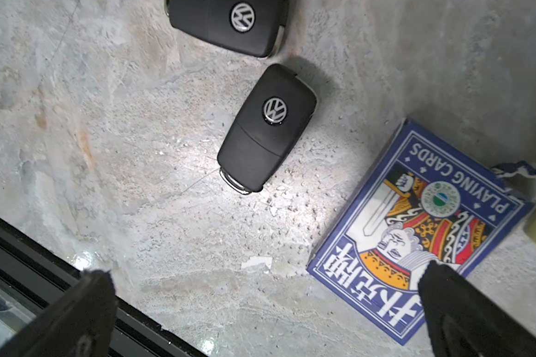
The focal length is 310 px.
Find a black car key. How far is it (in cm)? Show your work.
Pixel: (279, 107)
Edges: (237, 113), (292, 148)
Apparent span = √((292 − 237)² + (148 − 113)²) = 65 px
True span ≈ 3.4 cm
Distance from the camera = focal length × true span / apparent span = 310 × 3.4 / 65 = 16.2 cm
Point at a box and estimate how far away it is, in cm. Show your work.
Pixel: (429, 208)
Edges: (357, 310), (471, 159)
Apparent span = √((471 − 357)² + (310 − 159)²) = 189 px
True span ≈ 8.7 cm
Distance from the camera = focal length × true span / apparent span = 310 × 8.7 / 189 = 14.3 cm
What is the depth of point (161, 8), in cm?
19.3
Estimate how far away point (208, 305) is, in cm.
20.3
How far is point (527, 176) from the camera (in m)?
0.131
